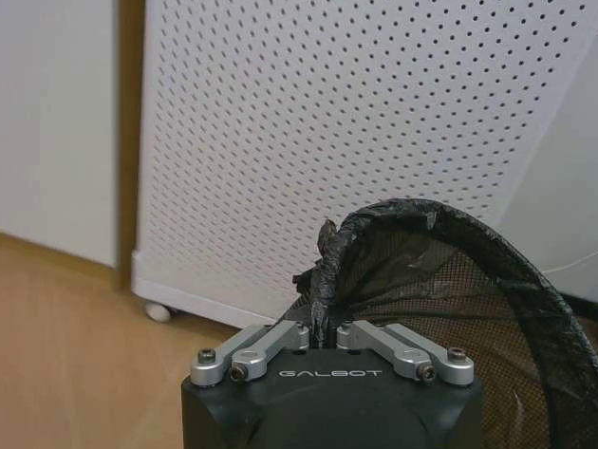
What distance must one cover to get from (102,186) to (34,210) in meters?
0.168

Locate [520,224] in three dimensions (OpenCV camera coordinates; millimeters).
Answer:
(611, 0, 1022)

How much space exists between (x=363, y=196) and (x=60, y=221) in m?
0.556

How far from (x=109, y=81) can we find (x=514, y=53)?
0.547m

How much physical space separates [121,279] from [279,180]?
41.0 cm

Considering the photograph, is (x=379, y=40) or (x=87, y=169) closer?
(x=379, y=40)

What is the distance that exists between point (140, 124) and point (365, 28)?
379 mm

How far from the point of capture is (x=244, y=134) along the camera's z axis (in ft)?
1.725

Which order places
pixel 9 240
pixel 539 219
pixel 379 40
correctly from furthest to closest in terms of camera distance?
pixel 539 219 > pixel 9 240 > pixel 379 40

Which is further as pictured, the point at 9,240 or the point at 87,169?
the point at 9,240

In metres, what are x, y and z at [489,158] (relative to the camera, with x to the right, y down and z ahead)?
(0.245, -0.085, 0.478)

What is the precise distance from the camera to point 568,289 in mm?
1063

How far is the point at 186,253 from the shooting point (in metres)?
0.627

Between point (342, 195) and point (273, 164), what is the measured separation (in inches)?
4.19

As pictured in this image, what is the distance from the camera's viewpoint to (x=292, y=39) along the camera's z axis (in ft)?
1.525

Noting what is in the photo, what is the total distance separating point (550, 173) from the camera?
0.956m

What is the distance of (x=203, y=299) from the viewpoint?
2.154 feet

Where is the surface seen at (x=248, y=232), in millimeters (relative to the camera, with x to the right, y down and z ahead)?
(-79, 12, 587)

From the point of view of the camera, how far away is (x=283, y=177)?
1.771 feet

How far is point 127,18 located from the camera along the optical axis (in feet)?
1.718

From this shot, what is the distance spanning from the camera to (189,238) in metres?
0.613

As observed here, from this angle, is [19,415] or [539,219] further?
[539,219]

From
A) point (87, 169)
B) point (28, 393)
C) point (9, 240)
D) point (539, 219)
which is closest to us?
point (28, 393)
